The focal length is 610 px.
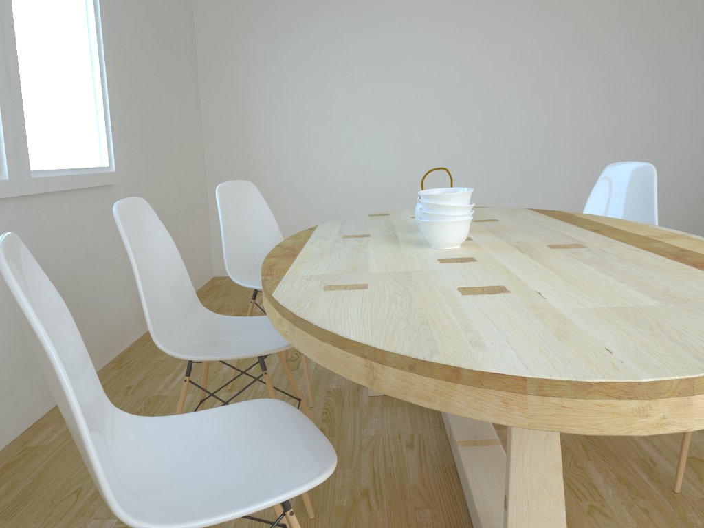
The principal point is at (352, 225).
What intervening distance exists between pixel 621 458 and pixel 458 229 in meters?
0.97

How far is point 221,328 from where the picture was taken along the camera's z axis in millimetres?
1955

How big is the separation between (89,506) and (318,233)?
42.8 inches

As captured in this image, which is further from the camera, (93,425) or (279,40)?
(279,40)

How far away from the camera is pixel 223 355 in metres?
1.66

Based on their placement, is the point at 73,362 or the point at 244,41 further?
the point at 244,41

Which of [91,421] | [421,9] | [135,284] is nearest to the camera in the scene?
[91,421]

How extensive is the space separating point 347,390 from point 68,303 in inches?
51.3

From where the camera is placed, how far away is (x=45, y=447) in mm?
2196

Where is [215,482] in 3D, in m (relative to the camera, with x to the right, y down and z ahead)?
(-0.23, 0.44, 1.04)

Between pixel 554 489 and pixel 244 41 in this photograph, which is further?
pixel 244 41

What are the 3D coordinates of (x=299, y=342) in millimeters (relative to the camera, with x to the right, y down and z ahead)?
(-91, 202, 1052)

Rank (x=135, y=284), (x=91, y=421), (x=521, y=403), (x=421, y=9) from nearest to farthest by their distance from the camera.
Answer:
(x=521, y=403)
(x=91, y=421)
(x=135, y=284)
(x=421, y=9)

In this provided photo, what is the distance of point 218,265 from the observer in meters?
5.22

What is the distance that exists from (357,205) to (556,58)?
202 cm

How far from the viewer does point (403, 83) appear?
500 centimetres

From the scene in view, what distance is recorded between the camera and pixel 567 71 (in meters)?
4.96

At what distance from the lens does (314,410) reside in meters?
2.40

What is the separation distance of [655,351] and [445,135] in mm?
4383

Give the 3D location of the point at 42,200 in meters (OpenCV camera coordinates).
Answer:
(-1.29, -0.11, 2.55)

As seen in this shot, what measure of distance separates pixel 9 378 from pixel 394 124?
3.52m

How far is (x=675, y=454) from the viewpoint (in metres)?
1.93

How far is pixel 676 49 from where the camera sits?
16.1ft
